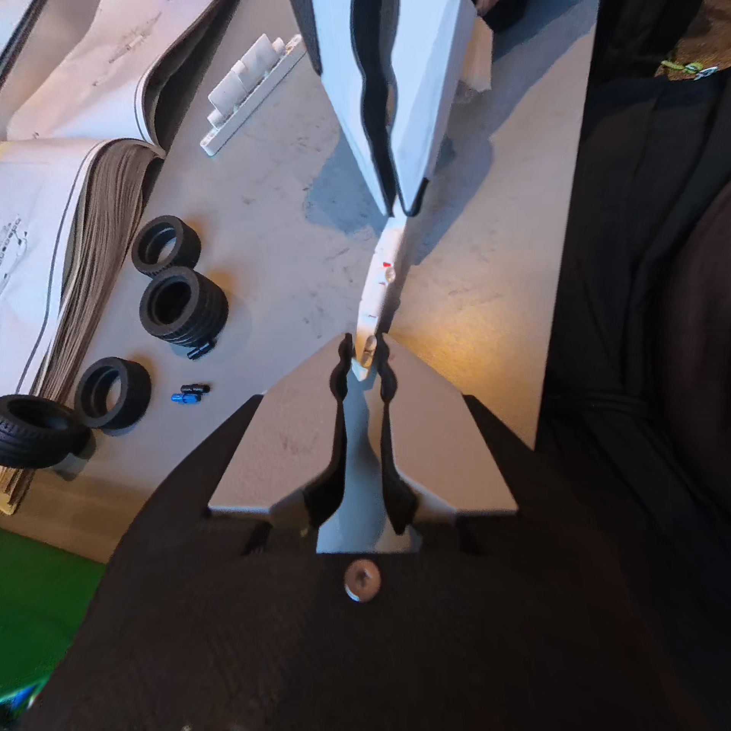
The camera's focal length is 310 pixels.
Operator: What is the distance between the camera and the point at (726, 263)?
Robot: 156 millimeters or so.
Operator: Does the point at (74, 508) appear closer to the camera than the white beam assembly at (380, 288) in this picture? Yes or no?
Robot: no
Operator: which is nearer, the point at (315, 37) or the point at (178, 570)
Robot: Should be the point at (178, 570).
Operator: What's the spatial distance between the point at (726, 263) and the white beam assembly at (380, 288)?
Robot: My estimate is 179 millimeters.
Operator: Give the 3D distance separating the point at (74, 508) and the point at (247, 134).
Robot: Close to 266 millimeters.
Operator: Determine the distance from the point at (547, 98) to the point at (178, 570).
Robot: Roughly 242 millimeters.
Operator: How far is the point at (247, 134) from me, looking through this camera?
Robot: I'd say 217 millimeters.
Operator: How far is the point at (315, 37) from the point at (423, 637)?
Robot: Roughly 195 millimeters.
